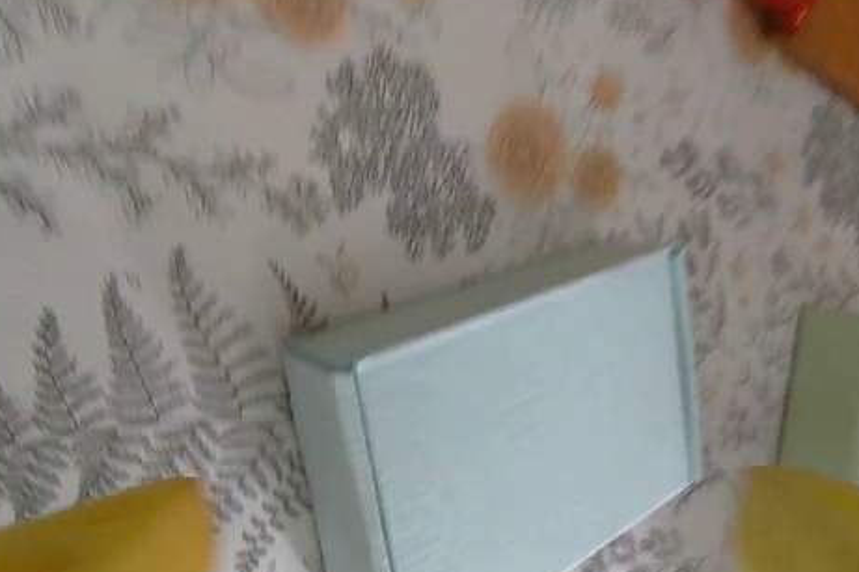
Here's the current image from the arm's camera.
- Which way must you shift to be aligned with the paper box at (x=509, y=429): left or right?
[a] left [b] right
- b
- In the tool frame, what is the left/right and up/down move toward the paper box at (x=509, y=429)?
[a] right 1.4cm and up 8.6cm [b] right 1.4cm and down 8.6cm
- b
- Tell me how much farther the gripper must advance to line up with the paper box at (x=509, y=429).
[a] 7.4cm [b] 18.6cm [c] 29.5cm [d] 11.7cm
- d
